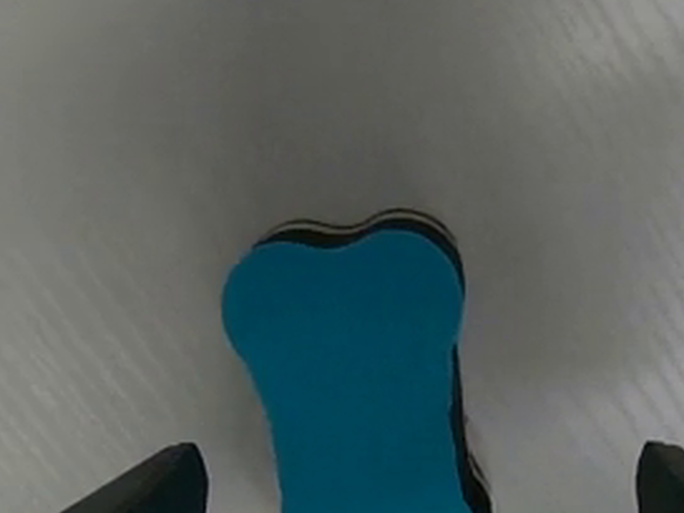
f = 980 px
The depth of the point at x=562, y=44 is 167 mm.
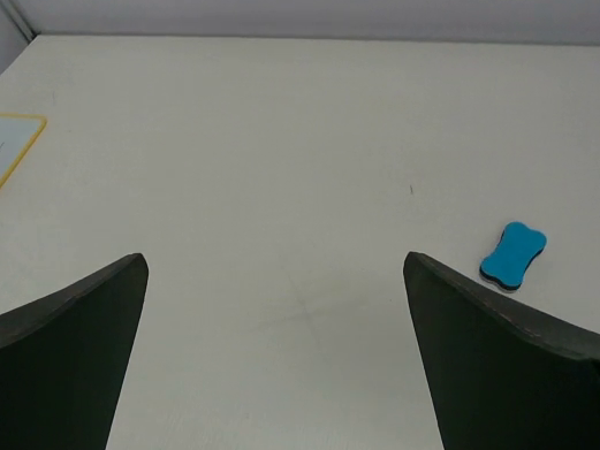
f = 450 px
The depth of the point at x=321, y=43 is 725 mm.
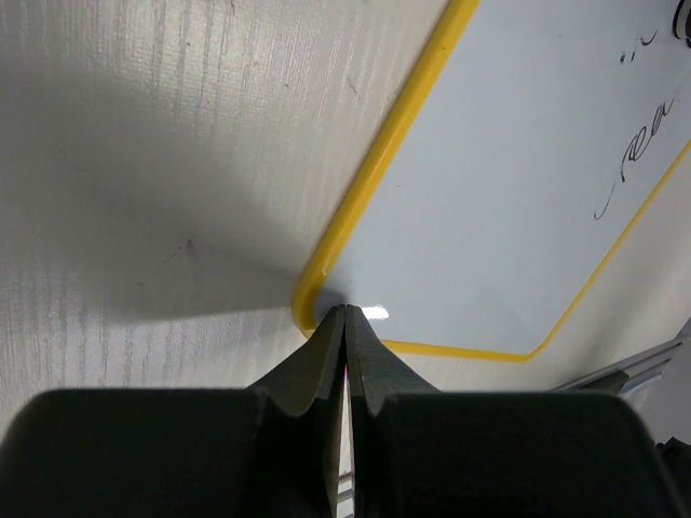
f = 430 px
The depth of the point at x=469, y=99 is 137 mm.
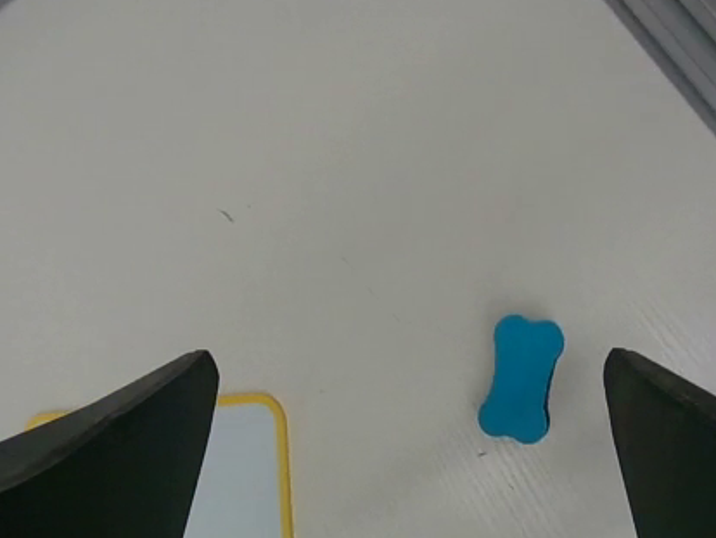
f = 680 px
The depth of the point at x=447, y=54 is 454 mm.
